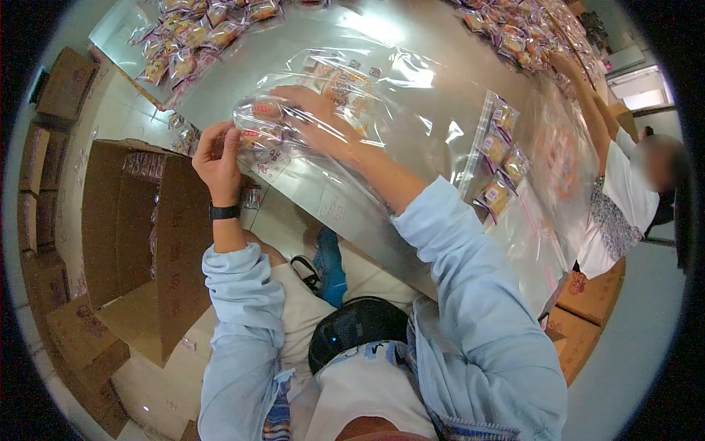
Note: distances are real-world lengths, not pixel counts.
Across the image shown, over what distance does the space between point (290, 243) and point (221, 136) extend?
0.773m

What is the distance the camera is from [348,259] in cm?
46.8

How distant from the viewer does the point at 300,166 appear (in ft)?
1.173

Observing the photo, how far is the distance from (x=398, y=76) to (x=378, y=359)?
0.483m

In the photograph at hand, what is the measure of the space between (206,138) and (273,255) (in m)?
0.279

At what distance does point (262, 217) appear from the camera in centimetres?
95.9

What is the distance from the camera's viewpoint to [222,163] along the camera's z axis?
0.280 meters

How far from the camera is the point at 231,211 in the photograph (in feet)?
1.051

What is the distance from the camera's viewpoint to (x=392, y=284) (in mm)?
438

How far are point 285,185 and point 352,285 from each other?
0.828 feet

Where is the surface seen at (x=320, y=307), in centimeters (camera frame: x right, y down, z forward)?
(-5.8, 19.2, 45.8)

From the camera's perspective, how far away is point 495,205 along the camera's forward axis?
15.18 inches

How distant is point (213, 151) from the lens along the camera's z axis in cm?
27.0

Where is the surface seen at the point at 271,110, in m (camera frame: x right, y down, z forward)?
(-0.111, -0.156, 0.287)

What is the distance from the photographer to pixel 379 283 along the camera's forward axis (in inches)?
17.37

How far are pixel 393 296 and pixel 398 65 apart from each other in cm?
46.7

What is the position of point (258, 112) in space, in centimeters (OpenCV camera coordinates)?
(-12.9, -15.4, 28.5)

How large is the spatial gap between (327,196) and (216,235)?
19.6 centimetres
